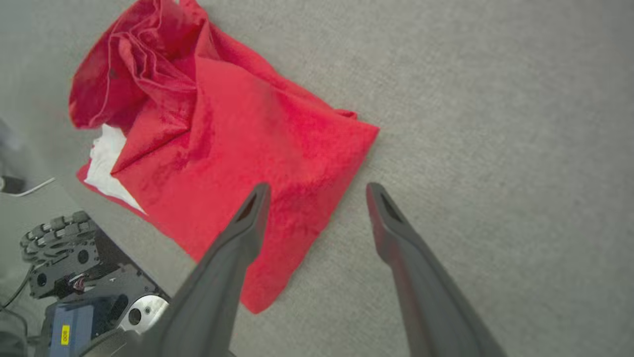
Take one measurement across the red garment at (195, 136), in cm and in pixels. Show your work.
True span ≈ 19.7 cm
Opposite edges: (84, 59), (324, 226)
Span in the image = sqrt((324 - 84)^2 + (226 - 59)^2) = 292 px
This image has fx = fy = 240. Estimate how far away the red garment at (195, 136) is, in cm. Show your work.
Depth = focal length * true span / span in the image = 240 * 19.7 / 292 = 16.2 cm
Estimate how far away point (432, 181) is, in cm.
16.6
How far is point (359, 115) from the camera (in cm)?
17.9
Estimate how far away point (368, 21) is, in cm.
19.4
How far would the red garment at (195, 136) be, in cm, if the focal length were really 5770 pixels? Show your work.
Depth = focal length * true span / span in the image = 5770 * 19.7 / 292 = 389.3 cm
